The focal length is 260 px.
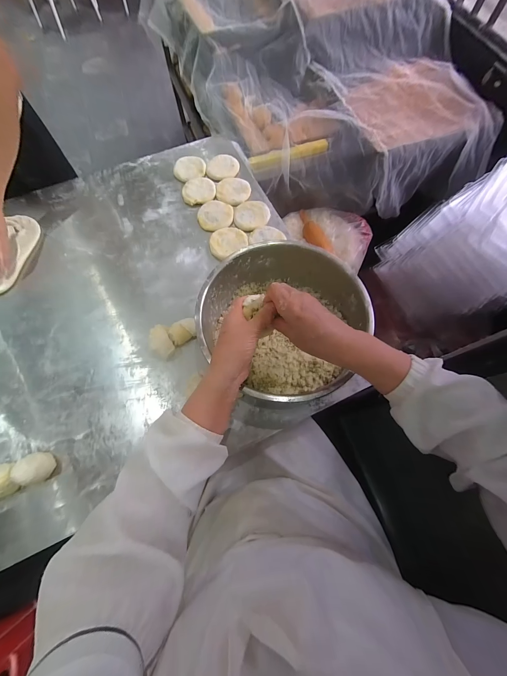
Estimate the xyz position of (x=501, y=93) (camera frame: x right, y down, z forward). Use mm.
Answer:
(679, -668, 703)

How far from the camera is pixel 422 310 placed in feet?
2.67

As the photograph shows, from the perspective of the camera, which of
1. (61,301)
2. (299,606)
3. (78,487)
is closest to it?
(299,606)

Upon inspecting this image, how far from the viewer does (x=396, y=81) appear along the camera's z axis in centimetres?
78.7

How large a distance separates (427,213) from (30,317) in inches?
40.25

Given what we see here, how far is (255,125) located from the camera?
2.560ft

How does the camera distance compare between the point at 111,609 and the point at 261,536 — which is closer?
the point at 111,609

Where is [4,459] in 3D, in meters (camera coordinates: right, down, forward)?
(-0.434, 0.213, 0.448)

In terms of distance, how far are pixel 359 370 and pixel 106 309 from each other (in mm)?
512

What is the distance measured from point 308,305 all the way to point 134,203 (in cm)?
58.3

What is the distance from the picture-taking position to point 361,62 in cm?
83.1

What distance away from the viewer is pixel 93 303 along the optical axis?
0.55m

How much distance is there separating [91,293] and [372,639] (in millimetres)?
660

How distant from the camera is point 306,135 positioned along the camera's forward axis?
0.76 meters

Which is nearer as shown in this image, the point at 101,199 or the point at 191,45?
the point at 101,199

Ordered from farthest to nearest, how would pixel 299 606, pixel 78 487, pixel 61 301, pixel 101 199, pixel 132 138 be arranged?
pixel 132 138, pixel 101 199, pixel 61 301, pixel 78 487, pixel 299 606

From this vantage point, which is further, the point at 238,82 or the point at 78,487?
the point at 238,82

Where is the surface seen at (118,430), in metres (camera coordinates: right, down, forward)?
(-0.244, 0.168, 0.465)

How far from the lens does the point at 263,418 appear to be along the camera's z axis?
46.9cm

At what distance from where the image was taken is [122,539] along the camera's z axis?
23.7 cm

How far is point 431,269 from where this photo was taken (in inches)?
28.38

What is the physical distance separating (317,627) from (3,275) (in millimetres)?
776

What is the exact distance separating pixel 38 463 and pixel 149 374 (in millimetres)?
213
